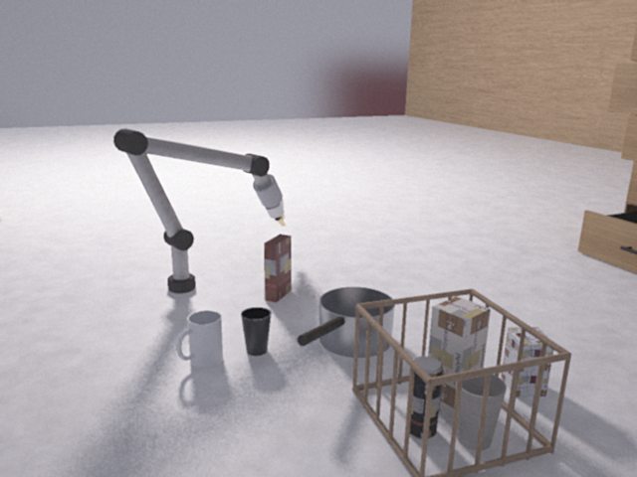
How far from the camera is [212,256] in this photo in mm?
1773

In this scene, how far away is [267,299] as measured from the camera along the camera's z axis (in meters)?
1.457

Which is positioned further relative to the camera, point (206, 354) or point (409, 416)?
point (206, 354)

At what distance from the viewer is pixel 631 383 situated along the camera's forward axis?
1.113 m

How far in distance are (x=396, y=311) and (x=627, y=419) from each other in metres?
0.565

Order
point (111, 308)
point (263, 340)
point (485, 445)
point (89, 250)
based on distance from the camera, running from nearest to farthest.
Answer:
point (485, 445) < point (263, 340) < point (111, 308) < point (89, 250)

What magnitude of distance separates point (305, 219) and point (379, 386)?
4.310ft

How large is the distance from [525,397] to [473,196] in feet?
5.533

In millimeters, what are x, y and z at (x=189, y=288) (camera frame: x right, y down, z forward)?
(-350, 136, 1498)

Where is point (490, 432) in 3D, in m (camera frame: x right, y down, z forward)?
(0.280, 0.317, 0.901)

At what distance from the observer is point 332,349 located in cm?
120.5

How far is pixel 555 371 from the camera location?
115.1 centimetres

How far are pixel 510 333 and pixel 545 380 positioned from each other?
0.106 metres

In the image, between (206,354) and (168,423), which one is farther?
(206,354)

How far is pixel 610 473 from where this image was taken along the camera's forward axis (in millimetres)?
866

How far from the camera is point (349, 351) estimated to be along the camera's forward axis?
118.6 cm

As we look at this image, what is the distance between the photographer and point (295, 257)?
1777 millimetres
